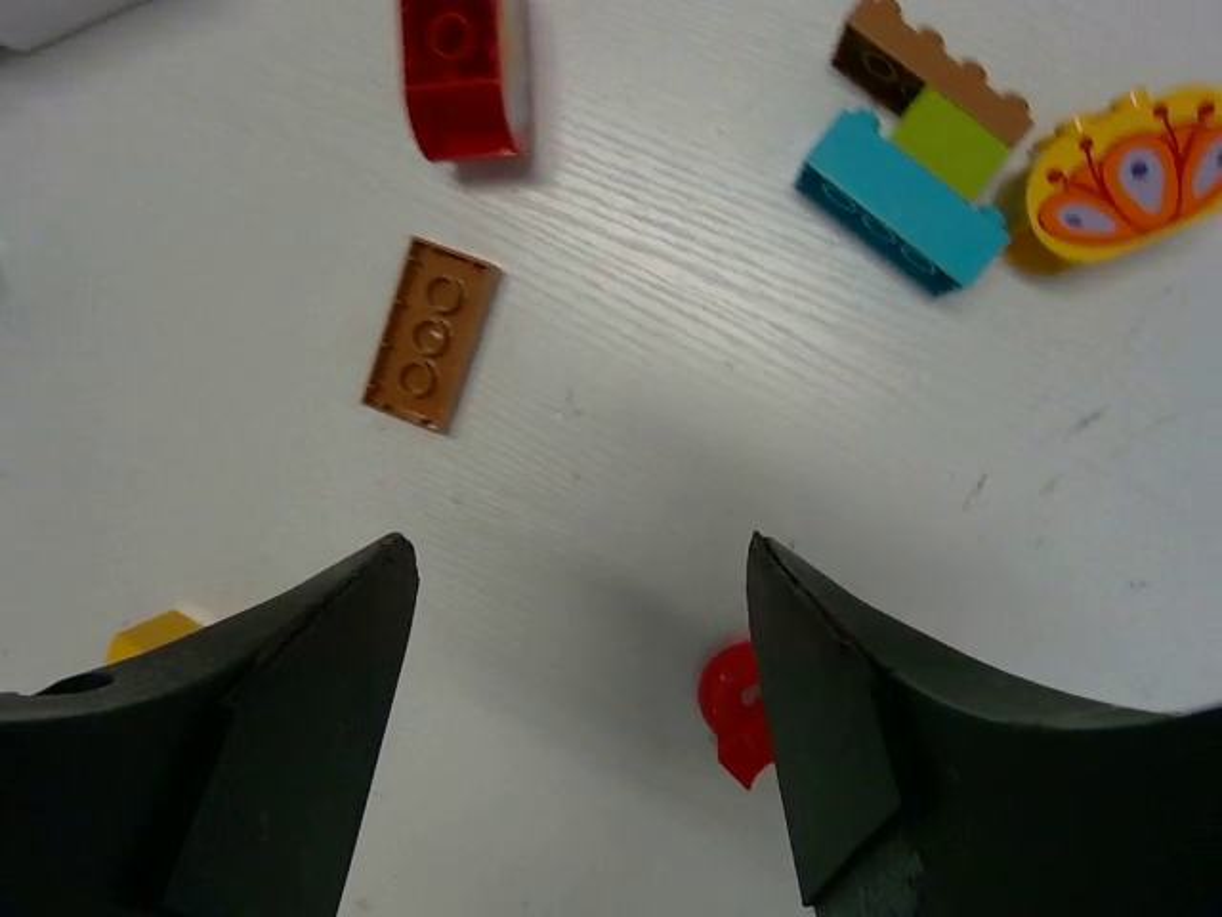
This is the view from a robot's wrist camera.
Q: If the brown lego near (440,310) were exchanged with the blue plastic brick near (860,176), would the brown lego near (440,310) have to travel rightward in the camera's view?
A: Yes.
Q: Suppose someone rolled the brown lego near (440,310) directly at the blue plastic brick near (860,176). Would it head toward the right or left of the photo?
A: Right.
